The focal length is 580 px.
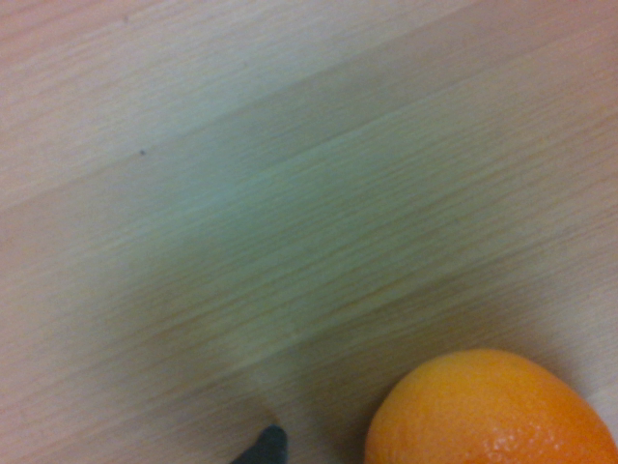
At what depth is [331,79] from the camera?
0.13 metres

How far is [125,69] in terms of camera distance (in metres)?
0.12

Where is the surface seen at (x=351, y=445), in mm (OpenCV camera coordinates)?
(9, 50, 134)

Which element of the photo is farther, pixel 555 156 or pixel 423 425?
pixel 555 156

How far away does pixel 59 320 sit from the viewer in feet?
0.42

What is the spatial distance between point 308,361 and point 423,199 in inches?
1.76

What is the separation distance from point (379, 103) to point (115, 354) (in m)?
0.08

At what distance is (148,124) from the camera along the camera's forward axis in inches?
4.94

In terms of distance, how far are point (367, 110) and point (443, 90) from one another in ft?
0.06

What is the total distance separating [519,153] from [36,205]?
0.11 metres

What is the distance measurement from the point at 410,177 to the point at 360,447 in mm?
62

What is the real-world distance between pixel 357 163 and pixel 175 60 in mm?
45

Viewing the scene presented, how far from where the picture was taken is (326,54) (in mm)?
126

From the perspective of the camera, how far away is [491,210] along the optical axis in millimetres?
134

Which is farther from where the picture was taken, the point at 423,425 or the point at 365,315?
the point at 365,315

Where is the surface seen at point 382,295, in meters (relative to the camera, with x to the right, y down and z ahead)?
(0.016, 0.016, 0.133)

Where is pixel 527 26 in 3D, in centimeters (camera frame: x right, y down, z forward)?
(4.8, -4.4, 13.0)

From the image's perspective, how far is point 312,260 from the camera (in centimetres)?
13.1

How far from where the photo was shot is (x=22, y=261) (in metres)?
0.13

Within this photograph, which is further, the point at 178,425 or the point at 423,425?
the point at 178,425

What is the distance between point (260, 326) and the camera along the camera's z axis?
131mm
